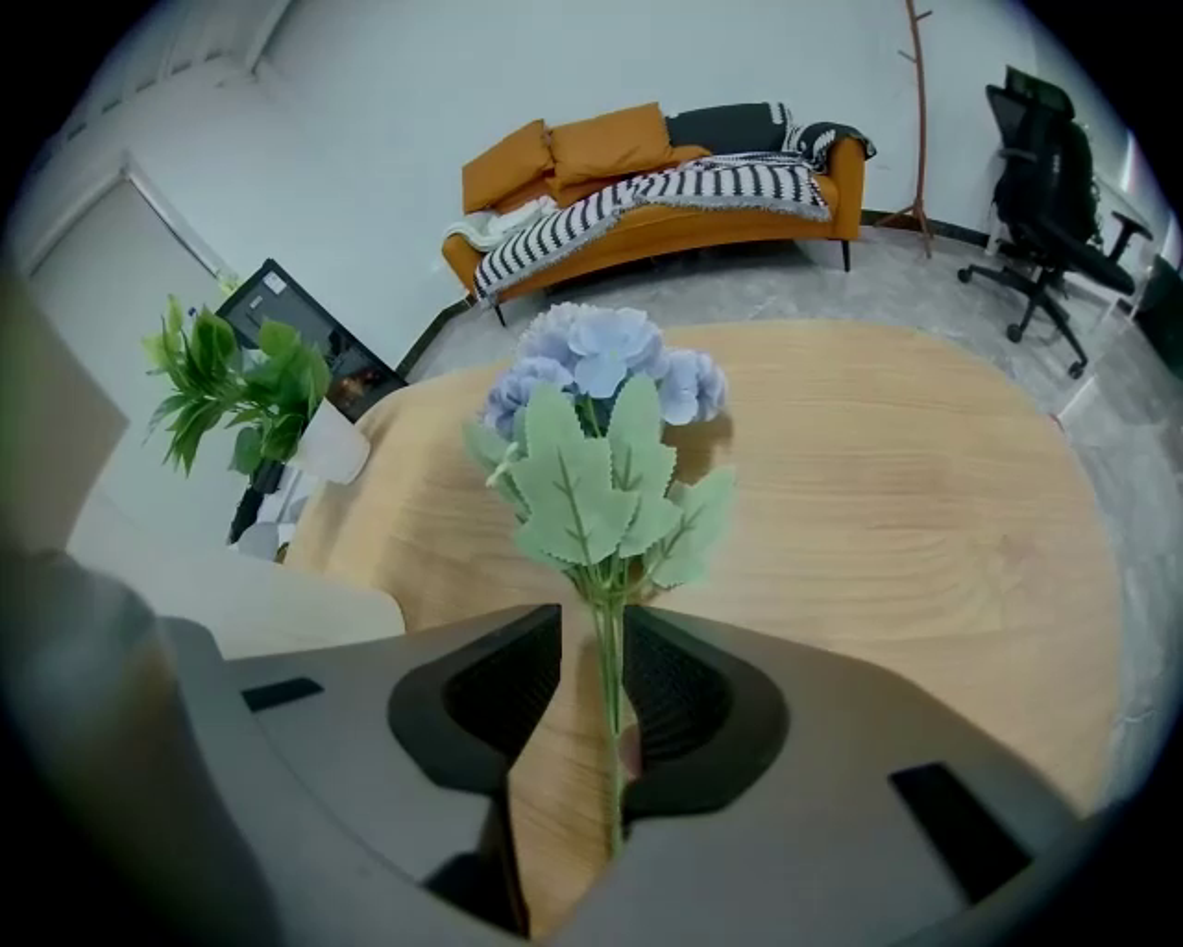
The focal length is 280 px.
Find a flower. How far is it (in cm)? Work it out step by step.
Pixel: (524, 376)
Endpoints: (487, 424), (557, 360)
Size in pixels = √((557 − 487)² + (424 − 360)²) = 95 px
Physical size ≈ 4.4 cm
Distance = focal length × physical size / size in pixels = 280 × 4.4 / 95 = 13.0 cm
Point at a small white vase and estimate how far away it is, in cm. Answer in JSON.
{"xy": [329, 452], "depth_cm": 29.6}
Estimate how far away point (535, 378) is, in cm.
12.1
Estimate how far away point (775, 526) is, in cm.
12.4
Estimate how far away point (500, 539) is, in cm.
18.6
